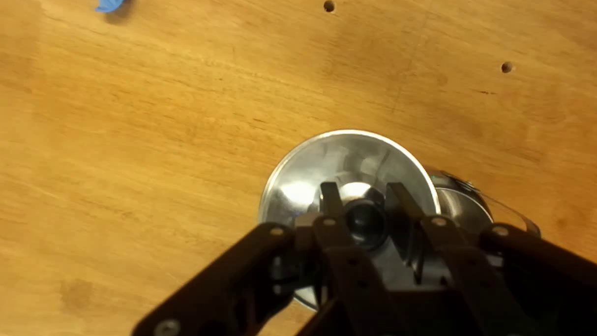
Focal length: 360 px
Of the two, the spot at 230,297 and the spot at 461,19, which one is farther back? The spot at 461,19
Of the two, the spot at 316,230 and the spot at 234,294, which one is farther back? The spot at 316,230
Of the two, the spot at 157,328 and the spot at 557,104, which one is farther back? The spot at 557,104
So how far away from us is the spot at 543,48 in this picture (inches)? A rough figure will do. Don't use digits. Twelve inches
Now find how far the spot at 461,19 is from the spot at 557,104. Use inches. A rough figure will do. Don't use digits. Four inches
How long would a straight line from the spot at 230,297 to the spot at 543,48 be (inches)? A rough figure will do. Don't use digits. Thirteen inches
